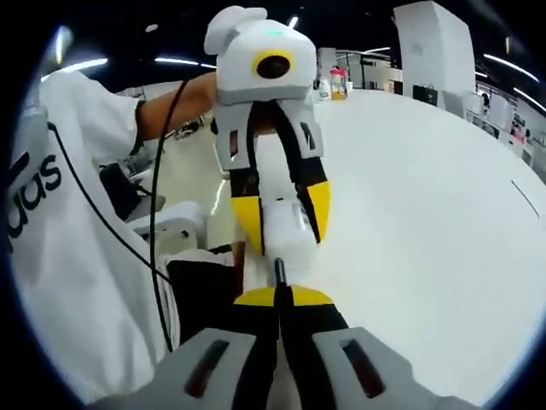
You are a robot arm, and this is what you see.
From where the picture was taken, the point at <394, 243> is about 14.1 cm away.
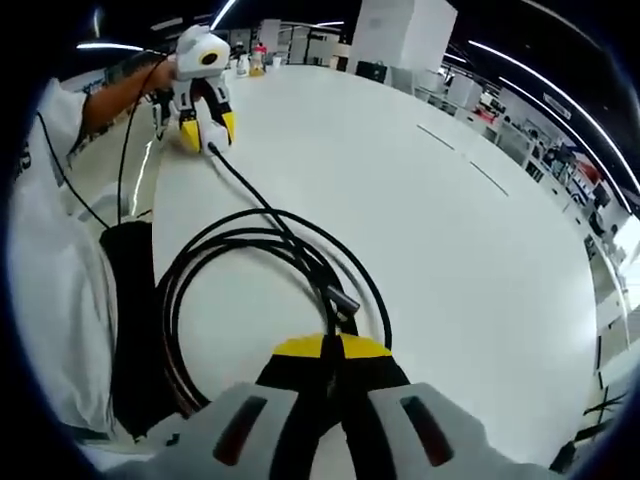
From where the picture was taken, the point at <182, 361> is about 9.6 cm away.
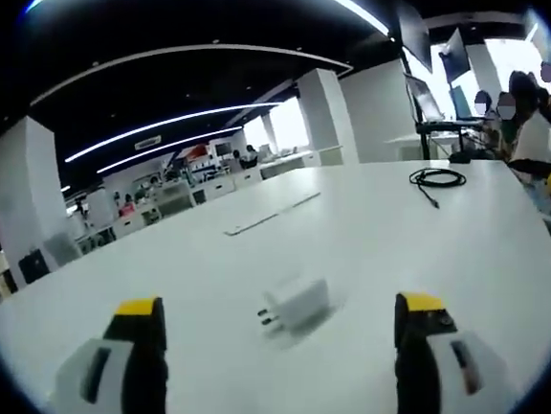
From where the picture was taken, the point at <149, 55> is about 164.1 cm away.
